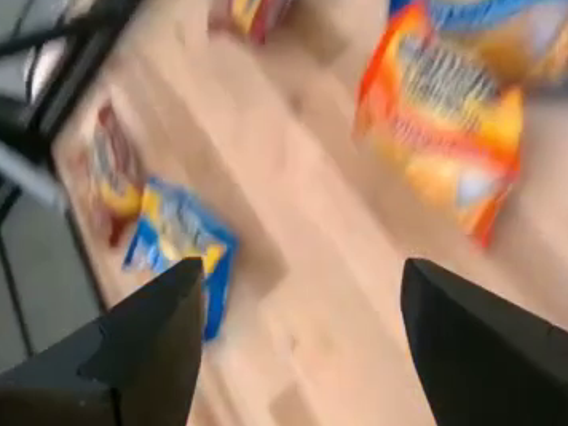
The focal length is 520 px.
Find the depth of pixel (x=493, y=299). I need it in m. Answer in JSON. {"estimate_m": 0.087}
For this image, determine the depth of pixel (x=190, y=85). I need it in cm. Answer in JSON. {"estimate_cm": 56.1}
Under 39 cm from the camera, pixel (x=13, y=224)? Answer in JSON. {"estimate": false}
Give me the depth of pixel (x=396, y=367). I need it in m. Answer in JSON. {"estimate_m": 0.386}
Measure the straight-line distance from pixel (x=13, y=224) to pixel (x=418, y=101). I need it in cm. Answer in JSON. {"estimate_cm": 67.0}
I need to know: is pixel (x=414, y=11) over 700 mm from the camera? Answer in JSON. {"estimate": false}
